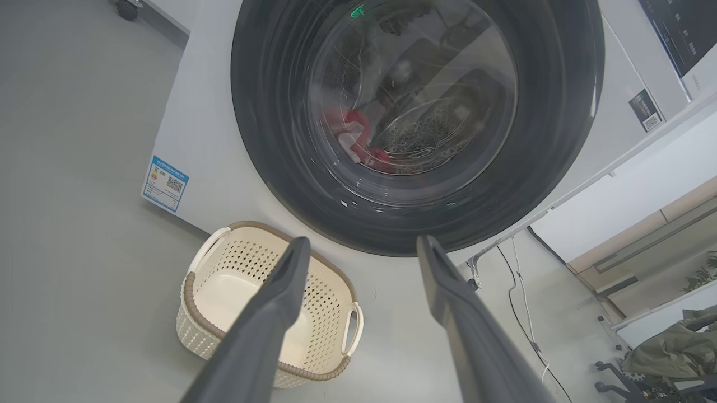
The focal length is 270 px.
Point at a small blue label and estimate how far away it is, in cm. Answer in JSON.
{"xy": [165, 183], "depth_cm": 45.7}
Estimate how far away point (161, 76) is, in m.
0.738
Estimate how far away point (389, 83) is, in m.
0.400
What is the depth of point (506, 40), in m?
0.312
